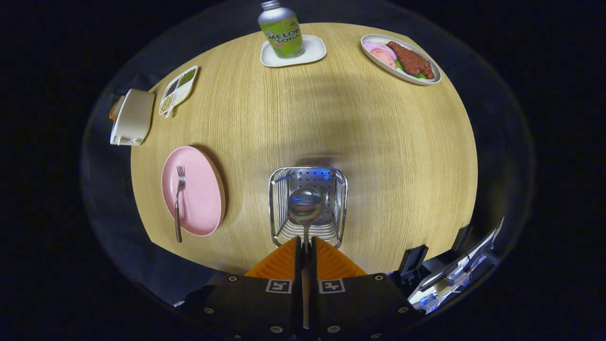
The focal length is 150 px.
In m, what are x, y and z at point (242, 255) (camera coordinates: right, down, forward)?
(-0.147, 0.204, 0.288)

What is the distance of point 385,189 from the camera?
248 millimetres

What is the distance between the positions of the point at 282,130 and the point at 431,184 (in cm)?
30.9

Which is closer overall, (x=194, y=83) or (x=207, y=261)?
(x=194, y=83)

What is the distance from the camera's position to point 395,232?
0.253m

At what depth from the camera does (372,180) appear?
24.9 centimetres

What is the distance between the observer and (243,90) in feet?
0.795

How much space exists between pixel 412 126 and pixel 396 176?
0.115 m

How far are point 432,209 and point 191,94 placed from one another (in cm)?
64.4

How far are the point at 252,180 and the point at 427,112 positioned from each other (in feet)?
1.245

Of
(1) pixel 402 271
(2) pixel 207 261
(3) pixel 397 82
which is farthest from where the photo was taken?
(2) pixel 207 261

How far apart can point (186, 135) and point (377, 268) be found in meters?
0.559

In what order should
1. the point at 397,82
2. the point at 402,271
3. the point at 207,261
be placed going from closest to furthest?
the point at 397,82, the point at 402,271, the point at 207,261

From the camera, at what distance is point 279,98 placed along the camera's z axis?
0.786 feet

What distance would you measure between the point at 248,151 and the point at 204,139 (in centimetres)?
11.5

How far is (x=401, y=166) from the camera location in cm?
24.0

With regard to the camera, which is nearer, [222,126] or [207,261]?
[222,126]

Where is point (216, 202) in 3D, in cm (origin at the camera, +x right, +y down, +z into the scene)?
(-18.0, 5.9, 26.6)

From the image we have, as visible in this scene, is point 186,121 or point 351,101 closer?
point 351,101

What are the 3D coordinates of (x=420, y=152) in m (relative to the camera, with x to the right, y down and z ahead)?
(0.214, -0.052, 0.232)

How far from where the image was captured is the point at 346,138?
9.55 inches

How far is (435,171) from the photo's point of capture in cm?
23.3

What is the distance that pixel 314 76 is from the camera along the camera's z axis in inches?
9.00
